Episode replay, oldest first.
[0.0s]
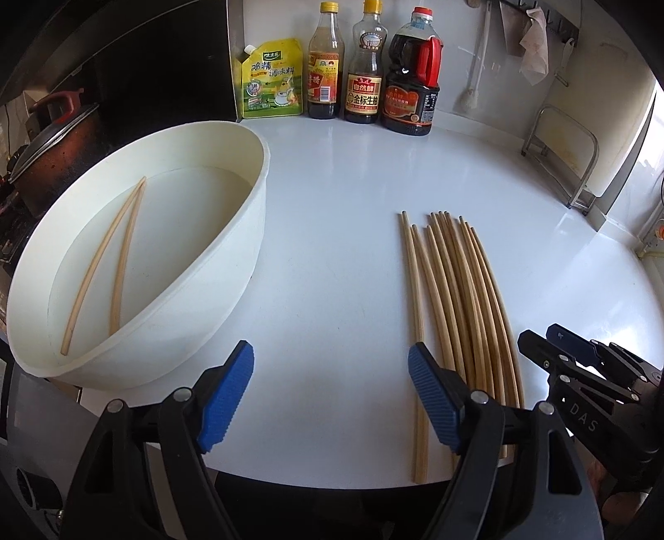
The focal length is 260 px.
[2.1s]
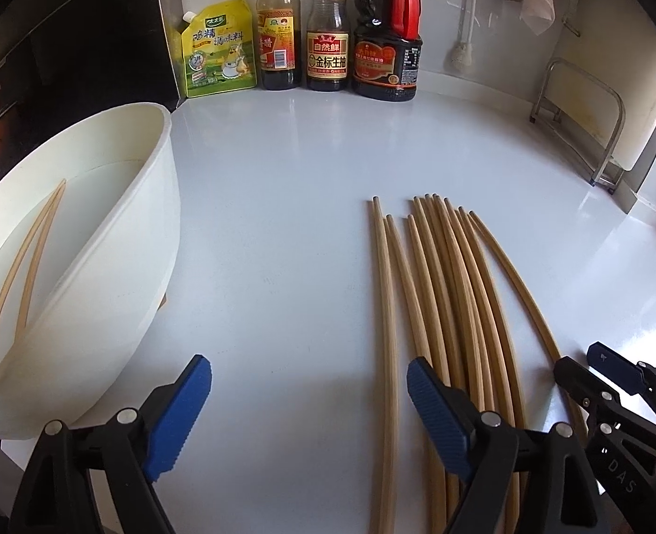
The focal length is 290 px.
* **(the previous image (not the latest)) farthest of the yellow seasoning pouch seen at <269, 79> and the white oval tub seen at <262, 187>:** the yellow seasoning pouch
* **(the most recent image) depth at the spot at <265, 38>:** 31 centimetres
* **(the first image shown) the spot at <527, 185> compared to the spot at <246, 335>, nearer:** the spot at <246, 335>
